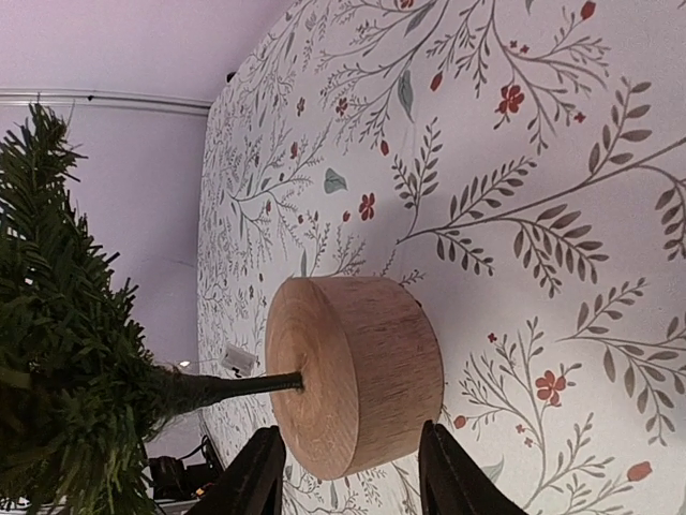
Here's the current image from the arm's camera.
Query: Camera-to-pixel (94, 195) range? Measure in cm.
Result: Roughly 65.9 cm
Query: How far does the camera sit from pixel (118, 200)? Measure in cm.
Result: Roughly 69.0 cm
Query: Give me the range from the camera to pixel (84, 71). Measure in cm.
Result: Roughly 50.7 cm
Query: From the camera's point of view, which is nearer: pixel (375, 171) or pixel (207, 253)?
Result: Pixel (375, 171)
